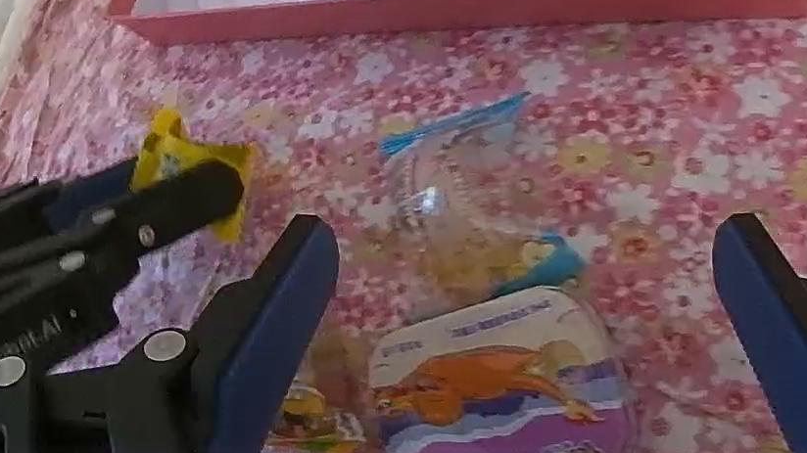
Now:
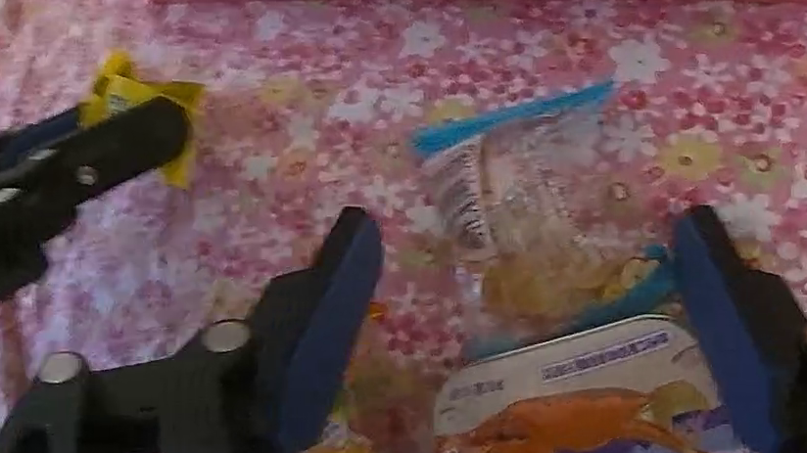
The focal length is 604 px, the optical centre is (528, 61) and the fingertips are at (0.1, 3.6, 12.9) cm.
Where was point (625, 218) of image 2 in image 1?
[529, 207]
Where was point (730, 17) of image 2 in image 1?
[623, 36]
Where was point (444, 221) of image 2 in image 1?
[388, 216]
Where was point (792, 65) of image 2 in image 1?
[675, 74]
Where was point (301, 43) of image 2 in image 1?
[277, 75]
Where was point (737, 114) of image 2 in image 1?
[626, 118]
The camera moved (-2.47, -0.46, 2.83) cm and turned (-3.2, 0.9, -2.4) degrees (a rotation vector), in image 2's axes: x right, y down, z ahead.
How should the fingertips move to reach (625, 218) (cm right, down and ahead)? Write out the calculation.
Match in image 1: (529, 207)
Lens distortion: small
Without the rotation = (529, 207) rotated by (3.2, -0.9, 2.4) degrees = (514, 171)
Shift in x = 514 − 625 = -111 px
Pixels from centre = 514 − 528 = -14 px
Depth = (focal length × move right − pixels from centre × move ahead) / shift = (604 × (-2.47) − (-14) × 2.83) / (-111) = (-1491.88 − (-39.62)) / (-111) = -1452.26 / (-111) = 13.1 cm
Right of the camera = (x − centre x) × depth / focal length = (625 − 528) × 13.1 / 604 = 2.1 cm
Down from the camera = (y − centre y) × depth / focal length = (218 − 61) × 13.1 / 604 = 3.4 cm
From the fingertips = (right, down, depth) − fingertips = (2.1, 3.4, 13.1) − (0.1, 3.6, 12.9) = (2.0, -0.2, 0.2) cm
Is that point where the fingertips would close? maybe
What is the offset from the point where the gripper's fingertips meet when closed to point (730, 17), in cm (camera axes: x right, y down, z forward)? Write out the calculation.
Match in image 1: (623, 36)
Lens distortion: small
Without the rotation = (623, 36) rotated by (3.2, -0.9, 2.4) degrees = (615, 6)
Shift in x = 615 − 730 = -115 px
Pixels from centre = 615 − 528 = 87 px
Depth = (focal length × move right − pixels from centre × move ahead) / shift = (604 × (-2.47) − 87 × 2.83) / (-115) = (-1491.88 − 246.21) / (-115) = -1738.09 / (-115) = 15.1 cm
Right of the camera ≈ 5.2 cm
Down from the camera ≈ -1.2 cm
From the fingertips = (right, down, depth) − fingertips = (5.2, -1.2, 15.1) − (0.1, 3.6, 12.9) = (5.1, -4.8, 2.2) cm
Is that point where the fingertips would close? no
